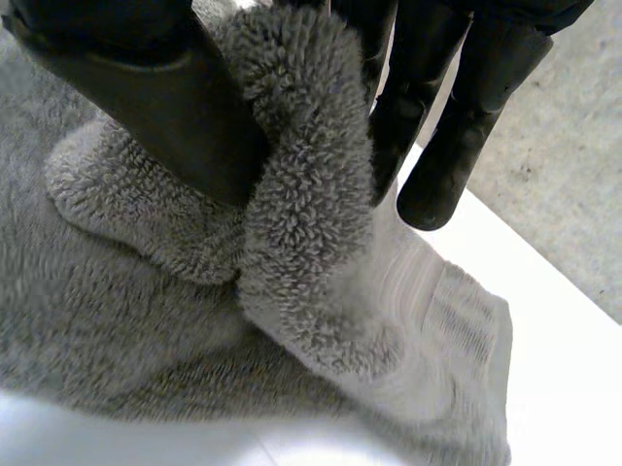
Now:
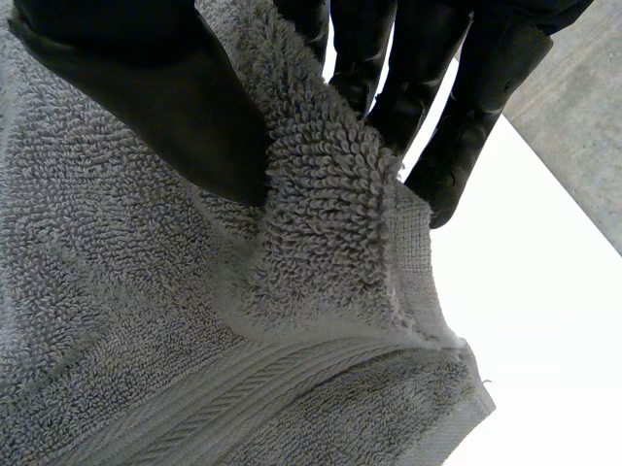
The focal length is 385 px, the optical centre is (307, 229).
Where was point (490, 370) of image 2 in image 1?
hidden
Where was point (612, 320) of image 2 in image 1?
[530, 296]
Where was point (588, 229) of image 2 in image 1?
[485, 213]
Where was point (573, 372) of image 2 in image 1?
[517, 358]
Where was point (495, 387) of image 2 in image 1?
hidden
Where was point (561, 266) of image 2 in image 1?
[476, 254]
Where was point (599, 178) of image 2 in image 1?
[483, 164]
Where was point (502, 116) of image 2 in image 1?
hidden
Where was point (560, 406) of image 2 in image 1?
[517, 399]
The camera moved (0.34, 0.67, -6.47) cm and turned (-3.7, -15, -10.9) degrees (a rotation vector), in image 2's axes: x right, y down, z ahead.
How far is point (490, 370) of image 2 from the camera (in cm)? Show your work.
In image 1: hidden, so can't triangulate
Depth ≈ 35.9 cm
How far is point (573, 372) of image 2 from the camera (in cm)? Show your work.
In image 1: (517, 358)
Lens distortion: small
With the camera's turn undone = (517, 358) rotated by (3.7, 15, 10.9) degrees = (631, 407)
Disparity in x = 631 − 573 = 58 px
Pixels from centre = 631 − 307 = 324 px
Depth = (focal length × move right − pixels from centre × move ahead) ÷ disparity = (385 × 0.34 − 324 × (-6.47)) ÷ 58 = (130.9 − (-2096.28)) ÷ 58 = 2227.18 ÷ 58 = 38.4 cm
